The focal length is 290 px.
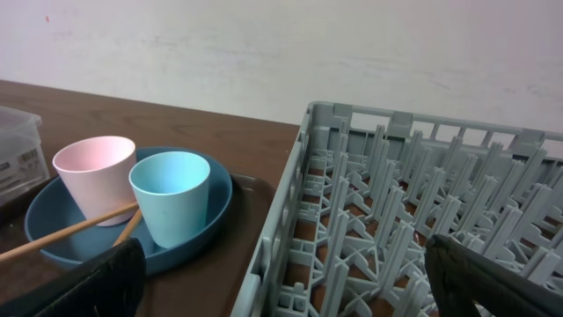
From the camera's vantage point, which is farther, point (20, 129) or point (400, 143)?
point (400, 143)

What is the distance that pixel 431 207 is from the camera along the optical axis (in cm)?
35.4

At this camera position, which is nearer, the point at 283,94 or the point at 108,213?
the point at 108,213

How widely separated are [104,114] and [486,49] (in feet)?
2.418

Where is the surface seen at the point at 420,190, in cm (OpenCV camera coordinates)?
(20.0, 4.7, 39.9)

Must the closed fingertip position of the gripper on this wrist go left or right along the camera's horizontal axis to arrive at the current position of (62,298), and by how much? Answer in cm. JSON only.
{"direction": "left", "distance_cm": 4.7}

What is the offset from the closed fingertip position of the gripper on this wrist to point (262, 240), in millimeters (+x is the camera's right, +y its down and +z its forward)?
(-11, 23, 104)

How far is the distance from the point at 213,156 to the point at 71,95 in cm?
47.0

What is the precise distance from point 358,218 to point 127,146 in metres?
0.276

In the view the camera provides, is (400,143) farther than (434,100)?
No

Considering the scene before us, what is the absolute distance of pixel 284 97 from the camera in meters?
0.593

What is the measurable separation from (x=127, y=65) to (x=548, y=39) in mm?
797

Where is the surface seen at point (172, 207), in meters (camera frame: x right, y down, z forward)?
(-0.096, 0.045, 0.257)

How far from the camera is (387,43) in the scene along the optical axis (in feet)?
1.652

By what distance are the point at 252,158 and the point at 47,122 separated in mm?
418

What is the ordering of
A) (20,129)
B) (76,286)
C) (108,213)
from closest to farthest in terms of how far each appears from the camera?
(76,286)
(108,213)
(20,129)

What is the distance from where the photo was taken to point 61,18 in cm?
62.7

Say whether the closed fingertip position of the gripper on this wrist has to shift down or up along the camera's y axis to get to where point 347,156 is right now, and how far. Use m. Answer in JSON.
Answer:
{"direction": "up", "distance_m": 0.036}

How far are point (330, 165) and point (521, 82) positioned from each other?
1.191ft

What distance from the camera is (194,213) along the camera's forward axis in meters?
0.279

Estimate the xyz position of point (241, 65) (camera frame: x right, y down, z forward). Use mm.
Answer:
(-77, -187, 583)

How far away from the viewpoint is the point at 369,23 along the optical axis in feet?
1.626

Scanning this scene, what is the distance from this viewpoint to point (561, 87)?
0.474 m

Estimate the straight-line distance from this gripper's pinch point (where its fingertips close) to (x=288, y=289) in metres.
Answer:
0.185

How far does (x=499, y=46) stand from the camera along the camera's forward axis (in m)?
0.467

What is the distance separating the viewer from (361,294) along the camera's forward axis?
0.254 metres

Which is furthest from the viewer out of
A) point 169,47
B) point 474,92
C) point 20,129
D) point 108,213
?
point 169,47
